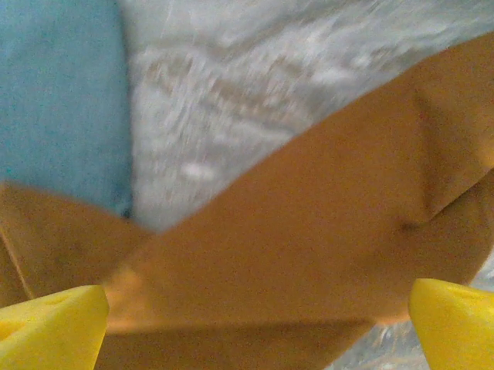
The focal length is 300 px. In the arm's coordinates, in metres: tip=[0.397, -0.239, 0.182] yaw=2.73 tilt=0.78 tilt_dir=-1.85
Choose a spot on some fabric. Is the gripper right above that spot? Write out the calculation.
Fabric: pixel (65, 125)
Where the gripper would land: (280, 291)
Error right in the image ≈ -0.188 m
Error up in the image ≈ 0.144 m
Image right, in the arm's axes = (cos(yaw), sin(yaw)) = (cos(2.73), sin(2.73)) = (-0.916, 0.400)
Image up, in the arm's axes = (-sin(yaw), cos(yaw)) = (-0.400, -0.916)
Move = error right × image right + error up × image up = -0.188 × (-0.916, 0.400) + 0.144 × (-0.400, -0.916) = (0.115, -0.207) m
Goal = tip + move = (0.397, -0.239) + (0.115, -0.207) = (0.512, -0.446) m
Distance to move = √(0.115² + (-0.207)²) = 0.237 m
Lined up (within 0.02 m)? 0.237 ≥ 0.02, so no
